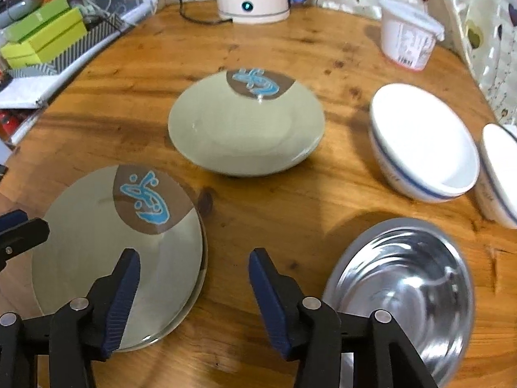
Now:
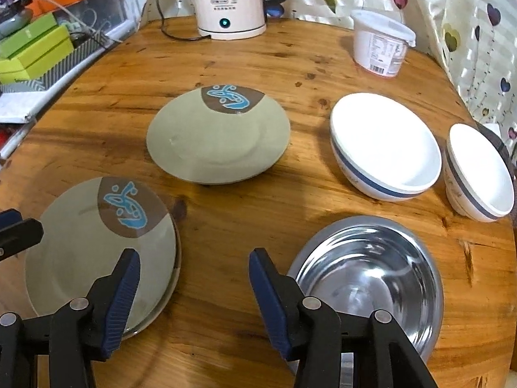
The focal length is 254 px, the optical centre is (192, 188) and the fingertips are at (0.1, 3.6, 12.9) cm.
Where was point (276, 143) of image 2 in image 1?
[310, 133]
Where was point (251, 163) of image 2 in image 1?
[284, 154]
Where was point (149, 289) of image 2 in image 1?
[170, 293]
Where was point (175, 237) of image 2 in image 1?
[202, 234]
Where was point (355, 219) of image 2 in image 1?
[395, 221]
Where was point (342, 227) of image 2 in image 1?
[381, 229]
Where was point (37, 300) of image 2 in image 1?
[43, 298]
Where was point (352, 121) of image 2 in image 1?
[392, 114]
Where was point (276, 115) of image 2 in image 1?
[309, 103]
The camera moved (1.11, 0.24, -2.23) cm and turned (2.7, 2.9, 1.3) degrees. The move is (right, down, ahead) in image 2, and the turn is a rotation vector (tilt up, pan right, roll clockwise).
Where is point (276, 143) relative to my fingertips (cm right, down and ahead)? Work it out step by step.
Same point in image 1: (310, 133)
Lens distortion: too large to triangulate
Depth by eye ~ 23.2 cm
Right of the camera ~ 8.1 cm
Down from the camera ~ -4.4 cm
From the fingertips = (right, down, depth) - fingertips = (8.1, -4.4, 23.2) - (0.1, 3.6, 12.9) = (8.0, -8.0, 10.3) cm
Between the fingers? no
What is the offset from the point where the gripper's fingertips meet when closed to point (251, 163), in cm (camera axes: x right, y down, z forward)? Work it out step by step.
Same point in image 1: (284, 154)
Lens distortion: too large to triangulate
Depth by eye ~ 22.6 cm
Right of the camera ~ 5.4 cm
Down from the camera ~ -2.3 cm
From the fingertips = (right, down, depth) - fingertips = (5.4, -2.3, 22.6) - (0.1, 3.6, 12.9) = (5.3, -5.9, 9.7) cm
Between the fingers? no
